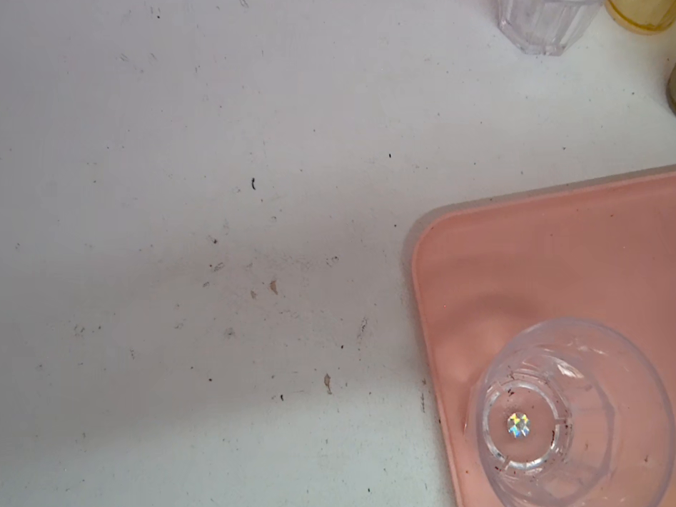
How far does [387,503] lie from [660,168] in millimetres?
272

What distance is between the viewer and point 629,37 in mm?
336

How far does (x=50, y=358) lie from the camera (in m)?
0.296

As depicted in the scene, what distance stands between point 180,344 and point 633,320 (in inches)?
10.69

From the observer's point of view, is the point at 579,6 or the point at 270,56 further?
the point at 270,56

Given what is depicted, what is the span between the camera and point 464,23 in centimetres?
34.7

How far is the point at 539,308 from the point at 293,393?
0.153 meters

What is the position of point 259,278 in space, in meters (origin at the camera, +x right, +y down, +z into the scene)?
(-0.044, 0.015, 0.300)

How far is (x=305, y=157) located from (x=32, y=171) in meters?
0.162

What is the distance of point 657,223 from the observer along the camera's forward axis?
28.6 cm

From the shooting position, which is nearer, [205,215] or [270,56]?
[205,215]

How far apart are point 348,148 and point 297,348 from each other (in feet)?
0.410

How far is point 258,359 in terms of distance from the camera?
28.5 centimetres

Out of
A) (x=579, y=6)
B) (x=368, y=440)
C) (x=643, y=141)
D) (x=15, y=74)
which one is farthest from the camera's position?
(x=15, y=74)

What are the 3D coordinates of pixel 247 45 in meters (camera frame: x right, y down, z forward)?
(-0.057, -0.131, 0.351)

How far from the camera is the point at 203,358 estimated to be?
288 mm

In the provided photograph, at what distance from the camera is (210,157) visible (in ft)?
1.074

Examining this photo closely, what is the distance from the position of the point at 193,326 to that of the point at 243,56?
0.173 meters

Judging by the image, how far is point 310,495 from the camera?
0.260 m

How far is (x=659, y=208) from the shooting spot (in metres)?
0.290

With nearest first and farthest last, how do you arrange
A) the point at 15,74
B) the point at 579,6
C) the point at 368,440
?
the point at 368,440
the point at 579,6
the point at 15,74

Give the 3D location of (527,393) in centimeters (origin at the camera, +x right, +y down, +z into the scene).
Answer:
(11.1, 7.7, 26.1)

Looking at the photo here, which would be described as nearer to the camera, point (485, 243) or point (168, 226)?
point (485, 243)
